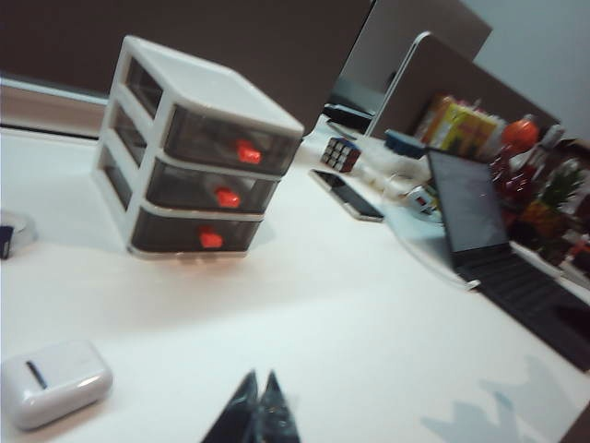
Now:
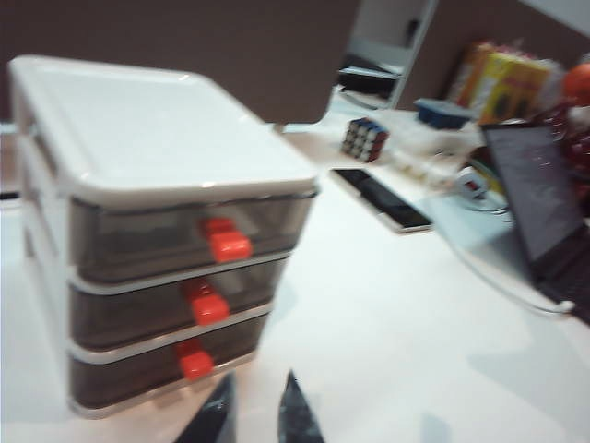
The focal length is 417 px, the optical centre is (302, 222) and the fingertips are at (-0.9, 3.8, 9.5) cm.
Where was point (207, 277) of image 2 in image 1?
[230, 179]
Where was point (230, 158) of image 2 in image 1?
[255, 110]
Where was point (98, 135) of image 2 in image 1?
[183, 80]
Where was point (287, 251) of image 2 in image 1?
[279, 176]
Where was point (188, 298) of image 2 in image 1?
[215, 191]
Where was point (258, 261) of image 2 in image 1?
[261, 177]
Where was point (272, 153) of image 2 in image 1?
[279, 115]
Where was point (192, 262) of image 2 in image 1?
[226, 162]
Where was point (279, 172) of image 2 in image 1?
[283, 122]
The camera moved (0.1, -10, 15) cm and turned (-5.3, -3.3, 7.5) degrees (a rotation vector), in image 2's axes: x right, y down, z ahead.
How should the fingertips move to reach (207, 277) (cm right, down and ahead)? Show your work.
Match in image 1: (230, 179)
Lens distortion: small
With the camera's turn undone = (230, 179) rotated by (5.3, 3.3, -7.5) degrees = (246, 148)
Disparity in y = 148 - 277 = -129 px
Pixels from centre = 148 - 222 = -74 px
Depth = (focal length * move down - pixels from centre * move ahead) / disparity = (417 * (-10) - (-74) * 15) / (-129) = (-4170 - (-1110)) / (-129) = -3060 / (-129) = 23.7 cm
Right of the camera = (x - centre x) * depth / focal length = (207 - 302) * 23.7 / 417 = -5.4 cm
Down from the camera = (y - centre y) * depth / focal length = (277 - 222) * 23.7 / 417 = 3.1 cm
From the fingertips = (right, down, depth) - fingertips = (-5.4, 3.1, 23.7) - (-0.9, 3.8, 9.5) = (-4.5, -0.7, 14.2) cm
Between the fingers? no
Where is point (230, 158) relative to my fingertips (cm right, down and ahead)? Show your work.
Match in image 1: (255, 110)
Lens distortion: small
With the camera's turn undone = (255, 110) rotated by (5.3, 3.3, -7.5) degrees = (261, 74)
Disparity in y = 74 - 158 = -84 px
Pixels from centre = 74 - 222 = -148 px
Depth = (focal length * move down - pixels from centre * move ahead) / disparity = (417 * (-10) - (-148) * 15) / (-84) = (-4170 - (-2220)) / (-84) = -1950 / (-84) = 23.2 cm
Right of the camera = (x - centre x) * depth / focal length = (230 - 302) * 23.2 / 417 = -4.0 cm
Down from the camera = (y - centre y) * depth / focal length = (158 - 222) * 23.2 / 417 = -3.6 cm
From the fingertips = (right, down, depth) - fingertips = (-4.0, -3.6, 23.2) - (-0.9, 3.8, 9.5) = (-3.1, -7.4, 13.7) cm
Between the fingers? no
